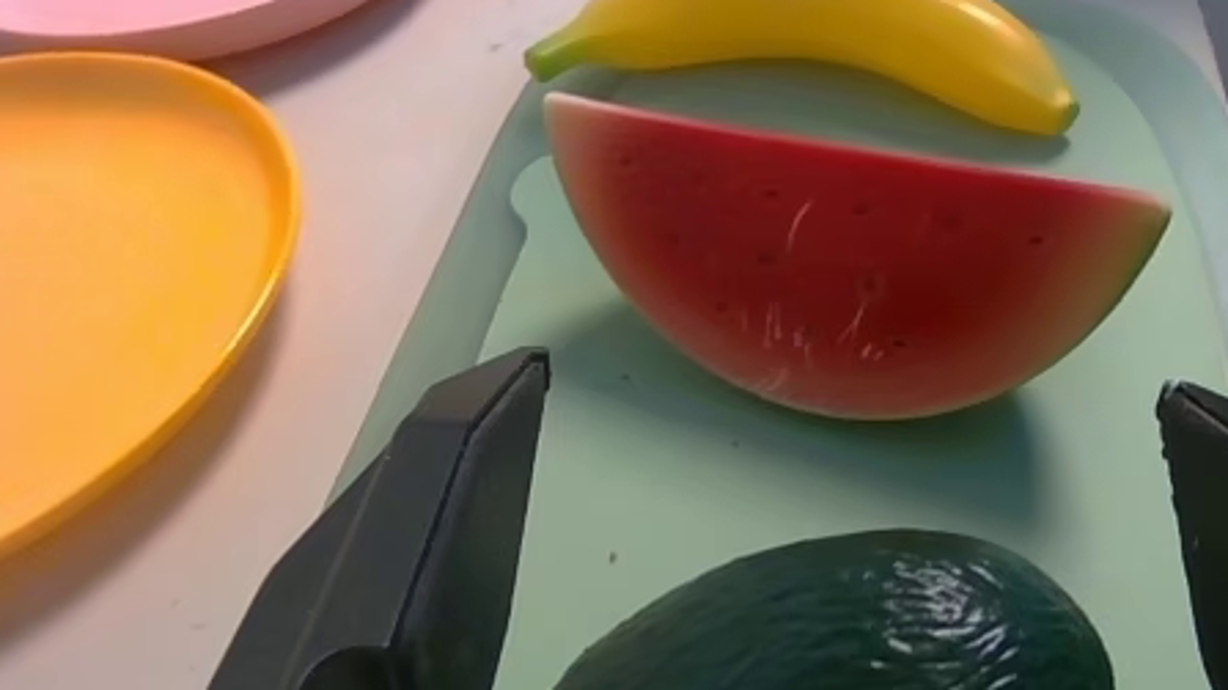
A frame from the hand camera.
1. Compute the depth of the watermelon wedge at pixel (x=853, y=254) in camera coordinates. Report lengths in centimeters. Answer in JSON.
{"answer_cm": 21.9}
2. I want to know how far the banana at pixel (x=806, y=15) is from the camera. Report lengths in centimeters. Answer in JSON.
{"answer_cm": 33.8}
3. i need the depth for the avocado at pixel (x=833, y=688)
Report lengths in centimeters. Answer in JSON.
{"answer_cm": 15.2}
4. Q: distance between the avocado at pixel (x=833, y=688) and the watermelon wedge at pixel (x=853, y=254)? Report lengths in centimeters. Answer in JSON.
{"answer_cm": 9.5}
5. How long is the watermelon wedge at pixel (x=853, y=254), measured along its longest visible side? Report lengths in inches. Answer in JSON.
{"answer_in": 4.5}
